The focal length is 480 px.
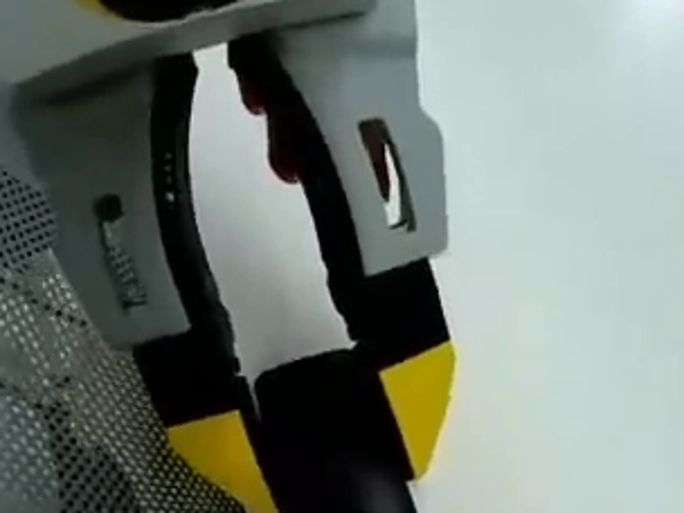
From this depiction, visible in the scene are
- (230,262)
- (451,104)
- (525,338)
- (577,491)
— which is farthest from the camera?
(451,104)

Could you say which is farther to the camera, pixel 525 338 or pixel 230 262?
pixel 230 262

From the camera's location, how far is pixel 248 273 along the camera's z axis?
199 millimetres

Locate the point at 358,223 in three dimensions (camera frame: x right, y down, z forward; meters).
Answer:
(0.004, -0.007, 0.101)

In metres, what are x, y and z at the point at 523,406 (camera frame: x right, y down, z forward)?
(0.064, 0.052, 0.153)

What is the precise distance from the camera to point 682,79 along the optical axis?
278 millimetres

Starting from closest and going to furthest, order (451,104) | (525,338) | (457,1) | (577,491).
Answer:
(577,491), (525,338), (451,104), (457,1)

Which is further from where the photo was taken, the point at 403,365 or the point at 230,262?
the point at 230,262

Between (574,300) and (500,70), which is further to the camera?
(500,70)

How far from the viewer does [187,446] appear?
112 millimetres

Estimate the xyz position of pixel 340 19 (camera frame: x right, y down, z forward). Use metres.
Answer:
(-0.001, -0.047, 0.085)

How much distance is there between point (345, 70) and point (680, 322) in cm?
17.3

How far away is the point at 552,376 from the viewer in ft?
0.520

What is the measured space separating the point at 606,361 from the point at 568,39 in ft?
0.873

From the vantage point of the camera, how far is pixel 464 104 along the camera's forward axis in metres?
0.259

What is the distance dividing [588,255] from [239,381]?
155mm

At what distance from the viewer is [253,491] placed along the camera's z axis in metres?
0.122

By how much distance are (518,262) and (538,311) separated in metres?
0.025

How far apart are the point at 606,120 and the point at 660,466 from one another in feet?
0.656

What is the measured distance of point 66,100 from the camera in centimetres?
8.0

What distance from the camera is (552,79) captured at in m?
0.273

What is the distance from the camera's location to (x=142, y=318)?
0.330ft

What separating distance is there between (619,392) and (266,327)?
0.139 meters
